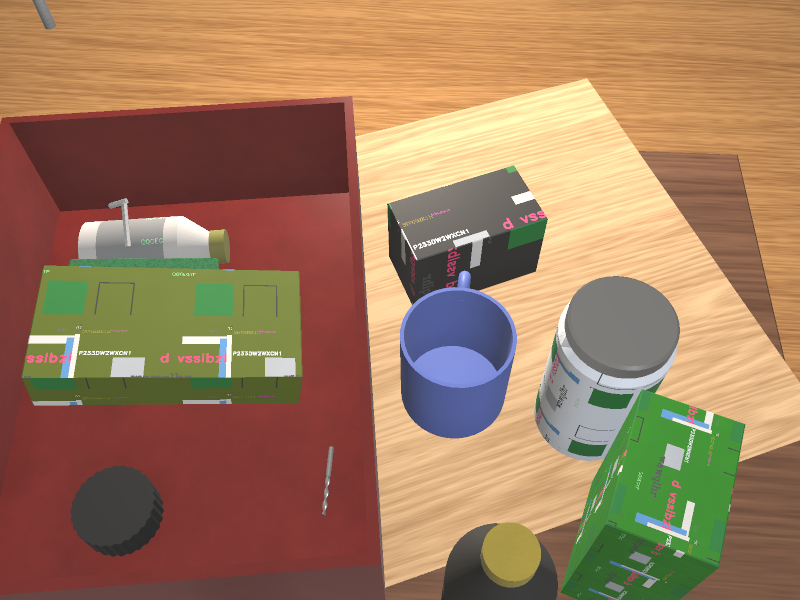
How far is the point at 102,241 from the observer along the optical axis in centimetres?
67.2

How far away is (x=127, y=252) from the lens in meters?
0.672

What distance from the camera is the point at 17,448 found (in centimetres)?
63.1

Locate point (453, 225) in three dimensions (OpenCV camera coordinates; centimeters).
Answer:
(4.5, -6.2, 65.6)

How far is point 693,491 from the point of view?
0.445m

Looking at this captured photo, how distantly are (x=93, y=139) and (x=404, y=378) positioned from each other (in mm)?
350

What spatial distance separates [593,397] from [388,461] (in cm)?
17.9

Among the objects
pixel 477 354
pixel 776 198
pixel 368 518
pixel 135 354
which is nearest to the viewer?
pixel 368 518

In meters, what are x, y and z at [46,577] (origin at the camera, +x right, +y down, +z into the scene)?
(-0.259, 0.203, 0.575)

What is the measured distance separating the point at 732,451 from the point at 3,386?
0.537 metres

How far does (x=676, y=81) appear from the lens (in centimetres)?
187.7

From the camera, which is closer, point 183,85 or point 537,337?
point 537,337

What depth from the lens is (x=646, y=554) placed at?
17.60 inches

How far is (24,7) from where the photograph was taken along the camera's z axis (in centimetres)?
206.0

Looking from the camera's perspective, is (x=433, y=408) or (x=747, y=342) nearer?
(x=433, y=408)

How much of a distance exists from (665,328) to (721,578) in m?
0.203

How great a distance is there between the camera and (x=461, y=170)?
0.794m
